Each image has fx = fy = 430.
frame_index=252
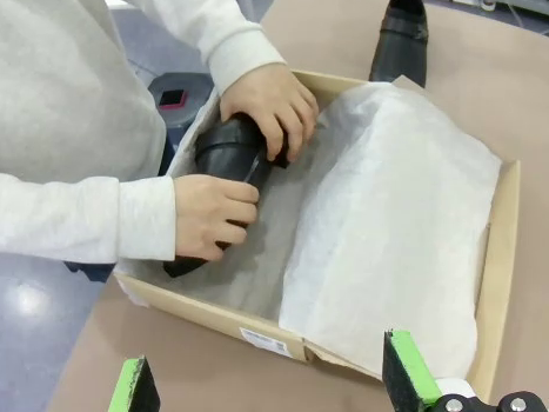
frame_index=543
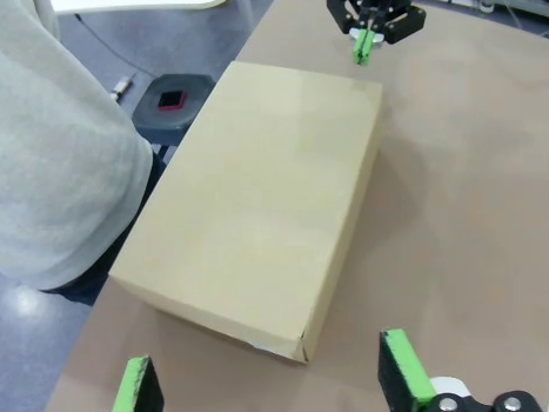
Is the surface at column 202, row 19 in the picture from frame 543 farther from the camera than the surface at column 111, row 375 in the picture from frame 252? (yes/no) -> Yes.
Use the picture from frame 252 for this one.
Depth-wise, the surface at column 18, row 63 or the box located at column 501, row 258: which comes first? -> The surface at column 18, row 63.
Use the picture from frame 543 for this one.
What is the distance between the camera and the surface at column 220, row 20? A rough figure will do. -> 2276 millimetres.
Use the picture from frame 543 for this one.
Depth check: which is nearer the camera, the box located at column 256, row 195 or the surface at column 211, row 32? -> The box located at column 256, row 195.
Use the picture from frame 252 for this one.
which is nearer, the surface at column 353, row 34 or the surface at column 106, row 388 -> The surface at column 106, row 388.
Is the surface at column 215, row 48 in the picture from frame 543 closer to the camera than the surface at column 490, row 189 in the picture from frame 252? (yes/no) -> No.
